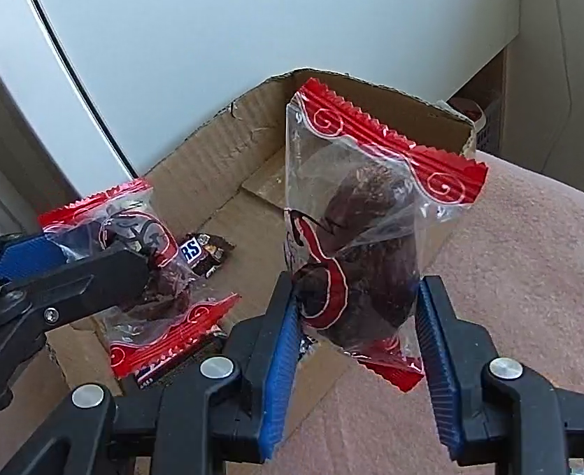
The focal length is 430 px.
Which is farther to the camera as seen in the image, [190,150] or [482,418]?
[190,150]

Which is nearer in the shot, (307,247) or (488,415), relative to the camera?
(488,415)

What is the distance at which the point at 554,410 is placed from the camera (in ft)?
0.202

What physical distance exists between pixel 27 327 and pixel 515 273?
0.242 meters

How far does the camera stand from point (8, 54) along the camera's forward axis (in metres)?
0.192

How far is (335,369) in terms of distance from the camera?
0.207 meters

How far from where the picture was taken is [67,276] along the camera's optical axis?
12.8cm

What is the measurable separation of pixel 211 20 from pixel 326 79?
0.096 m

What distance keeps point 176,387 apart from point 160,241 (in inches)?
3.40

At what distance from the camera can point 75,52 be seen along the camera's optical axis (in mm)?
226

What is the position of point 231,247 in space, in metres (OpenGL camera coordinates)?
(-0.041, -0.007, -0.293)

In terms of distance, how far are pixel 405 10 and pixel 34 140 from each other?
0.373m

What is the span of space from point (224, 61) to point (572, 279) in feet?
0.921

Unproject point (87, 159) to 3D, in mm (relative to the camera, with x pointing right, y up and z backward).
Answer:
(-138, 47, -261)

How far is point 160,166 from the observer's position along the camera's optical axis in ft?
0.936

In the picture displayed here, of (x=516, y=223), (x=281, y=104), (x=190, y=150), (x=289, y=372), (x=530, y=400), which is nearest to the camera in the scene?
(x=530, y=400)

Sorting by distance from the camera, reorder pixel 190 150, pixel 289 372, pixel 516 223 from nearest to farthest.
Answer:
pixel 289 372 → pixel 516 223 → pixel 190 150

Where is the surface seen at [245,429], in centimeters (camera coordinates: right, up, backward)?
(-0.9, -3.5, -7.3)

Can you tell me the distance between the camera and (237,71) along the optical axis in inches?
12.32

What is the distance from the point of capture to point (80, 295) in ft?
0.415

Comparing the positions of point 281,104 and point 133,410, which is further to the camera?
point 281,104

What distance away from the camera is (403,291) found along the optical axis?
0.102 meters

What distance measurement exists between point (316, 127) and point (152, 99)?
0.213 metres
